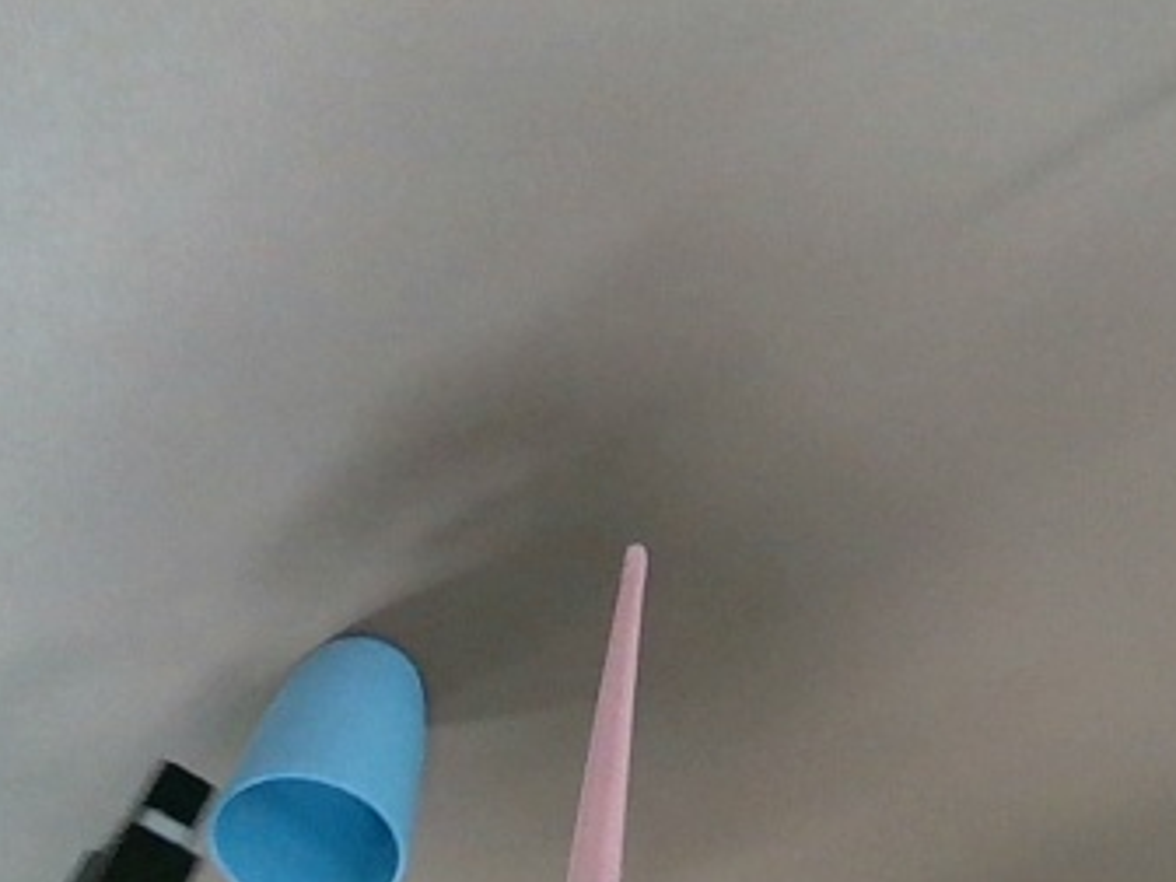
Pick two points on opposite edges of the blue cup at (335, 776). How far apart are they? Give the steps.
Actual span ≈ 6.7 cm
Edges: (247, 759), (419, 794)
Span in pixels = sqrt((419 - 247)^2 + (794 - 759)^2) = 176 px
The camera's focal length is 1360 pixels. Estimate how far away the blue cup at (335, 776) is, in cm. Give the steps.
Depth = focal length * actual span / span in pixels = 1360 * 6.7 / 176 = 51.8 cm
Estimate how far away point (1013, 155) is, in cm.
47.9
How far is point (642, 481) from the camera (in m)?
0.55
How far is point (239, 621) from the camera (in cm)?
59.5
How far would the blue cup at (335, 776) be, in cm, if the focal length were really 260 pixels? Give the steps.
Depth = focal length * actual span / span in pixels = 260 * 6.7 / 176 = 9.9 cm
